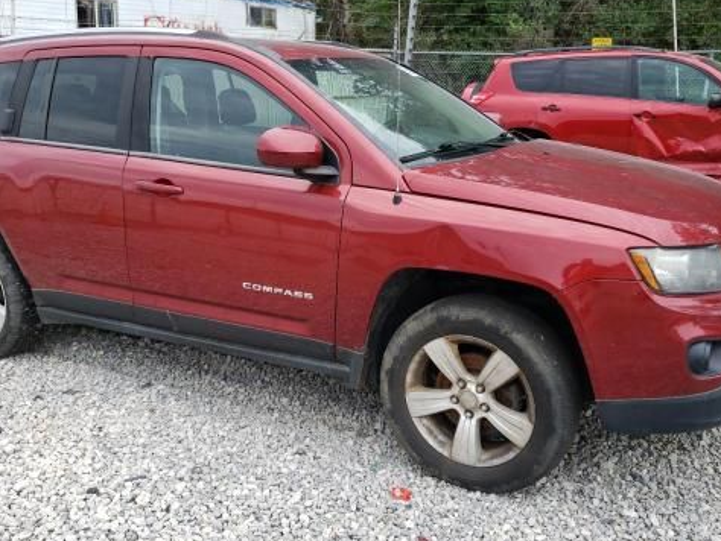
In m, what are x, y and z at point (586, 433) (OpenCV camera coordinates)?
(1.01, 0.73, 3.73)

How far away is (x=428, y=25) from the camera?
2035 cm

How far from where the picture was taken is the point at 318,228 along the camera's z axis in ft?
10.9

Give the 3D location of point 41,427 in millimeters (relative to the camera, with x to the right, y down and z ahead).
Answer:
(-1464, 723, 3762)

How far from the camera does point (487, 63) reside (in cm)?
1599

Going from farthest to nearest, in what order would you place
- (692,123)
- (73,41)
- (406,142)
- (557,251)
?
1. (692,123)
2. (73,41)
3. (406,142)
4. (557,251)

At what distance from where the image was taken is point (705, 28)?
17222 millimetres

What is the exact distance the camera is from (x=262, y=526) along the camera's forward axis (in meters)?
3.02

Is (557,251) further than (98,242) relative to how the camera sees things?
No

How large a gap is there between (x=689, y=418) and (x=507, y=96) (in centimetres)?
678

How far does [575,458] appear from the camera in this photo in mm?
3527

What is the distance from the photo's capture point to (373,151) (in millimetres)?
3310

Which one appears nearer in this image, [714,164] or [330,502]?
[330,502]

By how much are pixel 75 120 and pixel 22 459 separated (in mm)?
1664

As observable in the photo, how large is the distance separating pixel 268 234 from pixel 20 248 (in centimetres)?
161

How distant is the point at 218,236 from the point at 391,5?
1915 centimetres

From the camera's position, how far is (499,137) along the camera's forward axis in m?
4.16

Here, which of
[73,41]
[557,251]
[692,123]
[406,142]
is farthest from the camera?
[692,123]

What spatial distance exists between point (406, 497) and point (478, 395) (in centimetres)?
49

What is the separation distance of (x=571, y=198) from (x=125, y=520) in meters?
2.03

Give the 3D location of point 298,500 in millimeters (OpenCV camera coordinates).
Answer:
(-238, 888, 3195)

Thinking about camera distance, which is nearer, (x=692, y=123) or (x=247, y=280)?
(x=247, y=280)

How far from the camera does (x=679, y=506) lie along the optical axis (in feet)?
10.5
